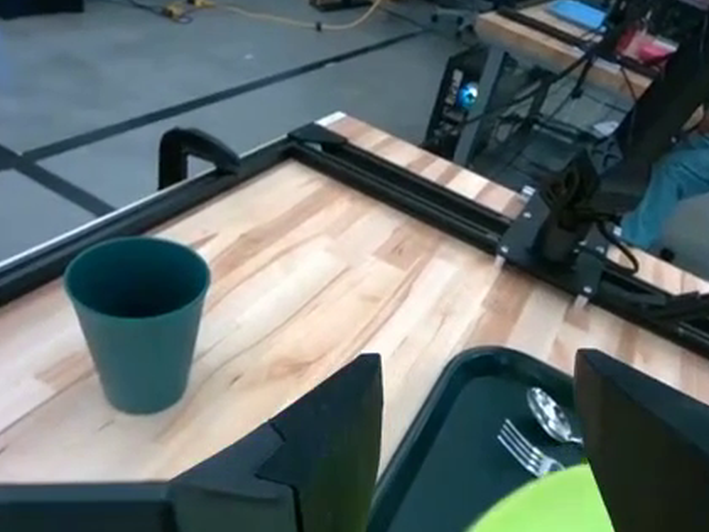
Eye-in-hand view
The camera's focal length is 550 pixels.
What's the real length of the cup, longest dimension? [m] about 0.118 metres
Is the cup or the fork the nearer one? the cup
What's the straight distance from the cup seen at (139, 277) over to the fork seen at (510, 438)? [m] about 0.313 metres
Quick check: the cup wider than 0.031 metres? yes
